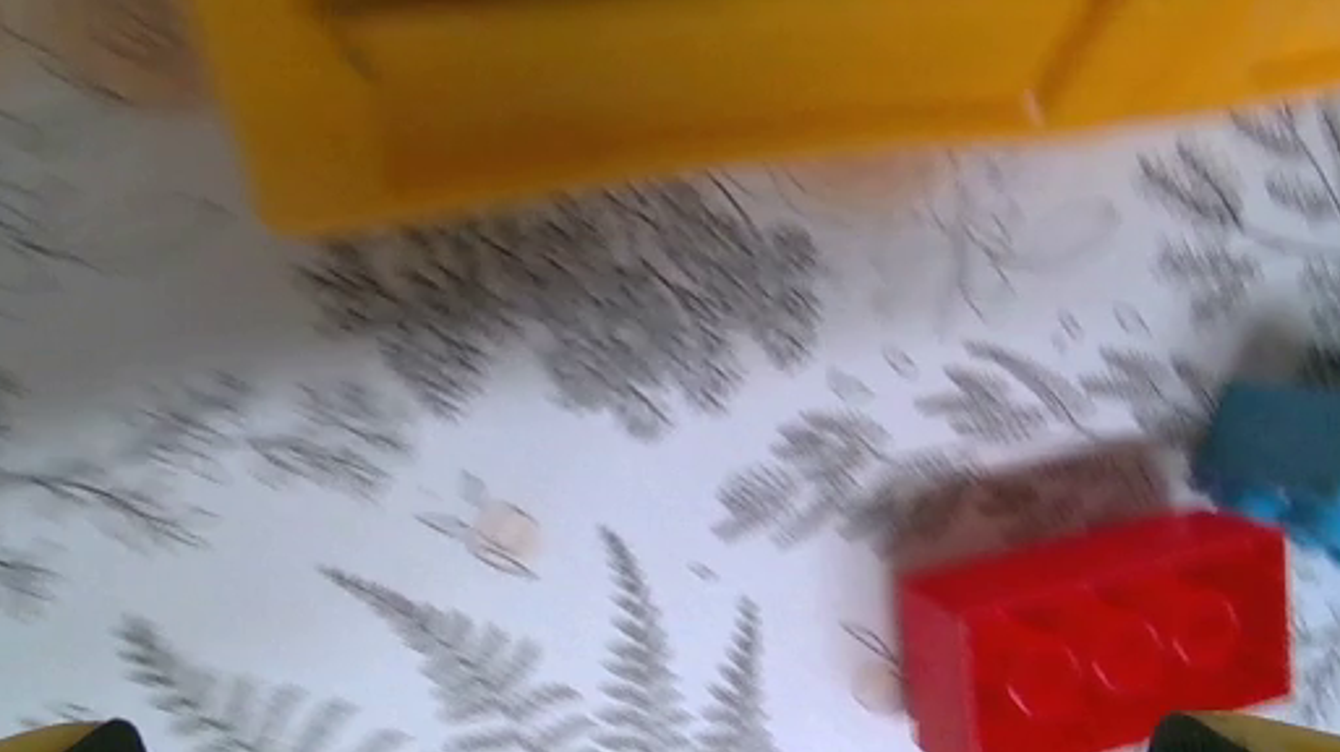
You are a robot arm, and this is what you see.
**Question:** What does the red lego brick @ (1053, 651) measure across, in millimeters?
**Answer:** 35 mm

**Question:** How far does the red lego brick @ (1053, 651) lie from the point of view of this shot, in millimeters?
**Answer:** 165 mm

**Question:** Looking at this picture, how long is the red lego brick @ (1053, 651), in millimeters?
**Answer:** 67 mm

